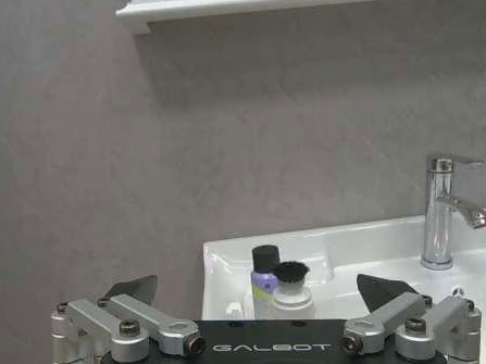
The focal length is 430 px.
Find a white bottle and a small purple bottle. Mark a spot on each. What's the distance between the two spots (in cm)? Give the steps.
White bottle: at (293, 301), depth ≈ 39.0 cm
Small purple bottle: at (266, 255), depth ≈ 52.3 cm
Gap in the image plane ≈ 2.4 cm
Depth gap = 52.3 − 39.0 = 13.3 cm
Total distance = √(gap in the image plane² + depth gap²) = √(2.4² + 13.3²) = 13.5 cm
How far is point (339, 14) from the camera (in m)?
0.705
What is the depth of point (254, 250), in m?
0.535
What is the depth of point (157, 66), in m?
0.701
